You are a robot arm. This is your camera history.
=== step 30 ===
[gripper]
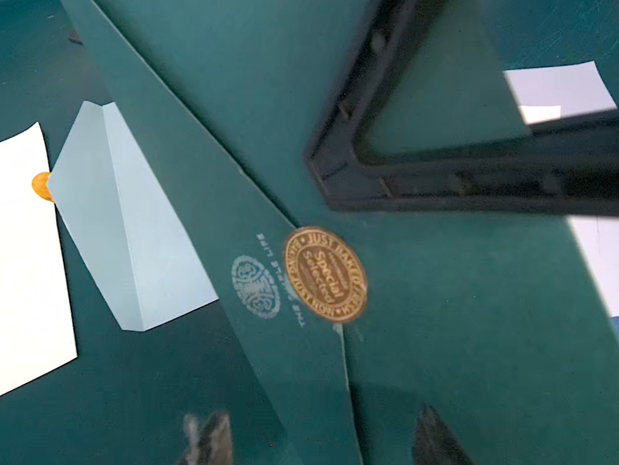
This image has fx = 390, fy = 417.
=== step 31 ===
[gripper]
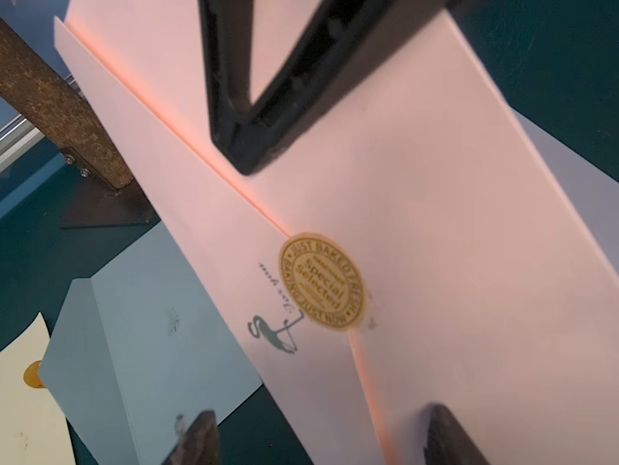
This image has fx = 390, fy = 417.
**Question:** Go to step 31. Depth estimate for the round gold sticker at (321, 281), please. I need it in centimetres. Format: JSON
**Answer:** {"answer_cm": 10.9}

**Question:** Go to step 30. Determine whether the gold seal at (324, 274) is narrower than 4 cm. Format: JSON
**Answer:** {"answer": true}

